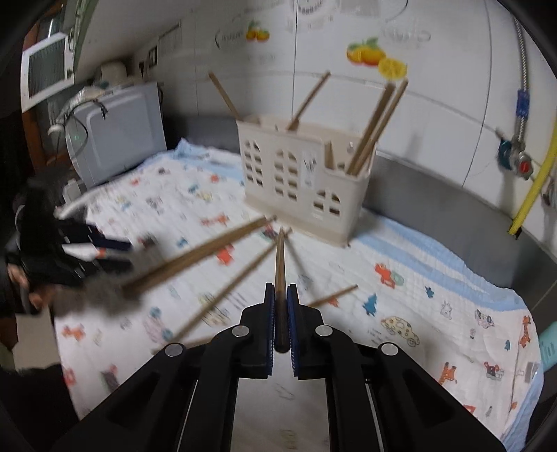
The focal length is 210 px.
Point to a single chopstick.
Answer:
(280, 257)

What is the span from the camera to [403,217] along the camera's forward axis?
12.29 inches

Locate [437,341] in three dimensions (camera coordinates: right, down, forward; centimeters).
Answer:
(18.5, 12.3, 17.5)

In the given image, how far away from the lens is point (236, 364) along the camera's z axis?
0.216ft

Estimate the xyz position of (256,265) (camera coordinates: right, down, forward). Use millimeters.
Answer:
(-26, 36, 264)

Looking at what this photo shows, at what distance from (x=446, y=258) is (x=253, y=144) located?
351 mm

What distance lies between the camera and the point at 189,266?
10.27 inches

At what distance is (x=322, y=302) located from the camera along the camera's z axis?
8.90 inches

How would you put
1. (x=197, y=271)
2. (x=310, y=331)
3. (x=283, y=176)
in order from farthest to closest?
1. (x=283, y=176)
2. (x=197, y=271)
3. (x=310, y=331)

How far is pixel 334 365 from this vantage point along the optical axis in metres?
0.061

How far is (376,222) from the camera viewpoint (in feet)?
1.075

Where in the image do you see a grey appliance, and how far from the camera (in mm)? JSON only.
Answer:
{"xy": [119, 139], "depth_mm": 441}

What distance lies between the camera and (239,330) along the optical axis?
0.079 metres

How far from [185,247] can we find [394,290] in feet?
0.941

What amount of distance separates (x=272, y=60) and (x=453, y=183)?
39.0 centimetres

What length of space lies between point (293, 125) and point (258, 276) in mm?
216

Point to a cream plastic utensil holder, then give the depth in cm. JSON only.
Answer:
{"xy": [306, 181], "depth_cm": 25.9}

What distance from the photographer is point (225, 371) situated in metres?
0.058

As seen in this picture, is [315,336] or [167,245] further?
[167,245]

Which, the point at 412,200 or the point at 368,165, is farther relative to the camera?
the point at 412,200
